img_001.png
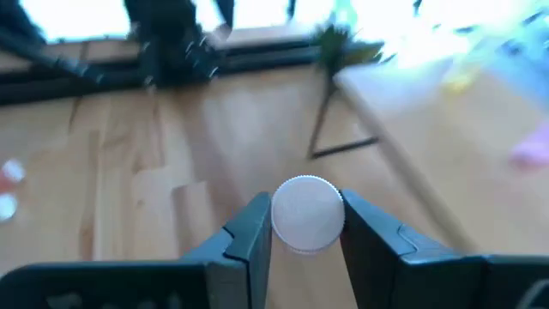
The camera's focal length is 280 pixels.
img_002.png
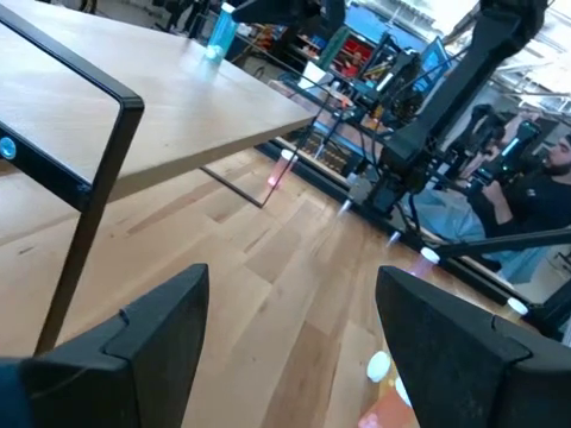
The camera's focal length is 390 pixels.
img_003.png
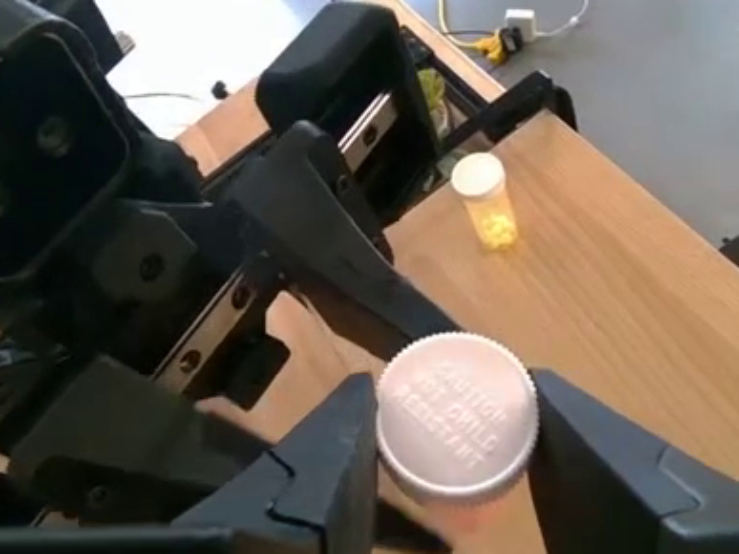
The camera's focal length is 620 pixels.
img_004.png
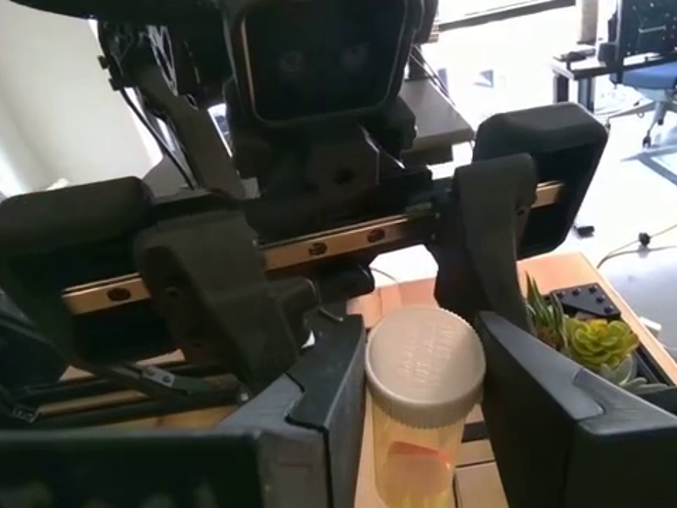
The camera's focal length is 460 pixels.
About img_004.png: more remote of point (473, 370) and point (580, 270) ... Point (580, 270).
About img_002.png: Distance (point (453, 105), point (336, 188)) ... 24.7 cm.
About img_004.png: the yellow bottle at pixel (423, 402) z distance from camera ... 8.5 cm.
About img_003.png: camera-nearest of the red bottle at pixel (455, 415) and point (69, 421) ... The red bottle at pixel (455, 415).
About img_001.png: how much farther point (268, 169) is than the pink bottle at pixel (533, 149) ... 14.9 cm.
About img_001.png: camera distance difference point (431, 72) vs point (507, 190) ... 9.8 cm.
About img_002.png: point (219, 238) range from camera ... 42.4 cm.
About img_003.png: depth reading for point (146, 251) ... 14.1 cm.
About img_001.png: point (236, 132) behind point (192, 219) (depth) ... 9.5 cm.
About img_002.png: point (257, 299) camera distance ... 37.2 cm.
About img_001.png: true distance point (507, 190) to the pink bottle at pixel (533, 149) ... 6.3 cm.
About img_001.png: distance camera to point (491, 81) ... 30.5 cm.
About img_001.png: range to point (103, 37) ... 54.5 cm.
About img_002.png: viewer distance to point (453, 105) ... 65.8 cm.
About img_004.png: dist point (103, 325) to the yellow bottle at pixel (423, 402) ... 11.2 cm.
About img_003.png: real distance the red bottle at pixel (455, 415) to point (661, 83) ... 168.1 cm.
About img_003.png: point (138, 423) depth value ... 13.5 cm.
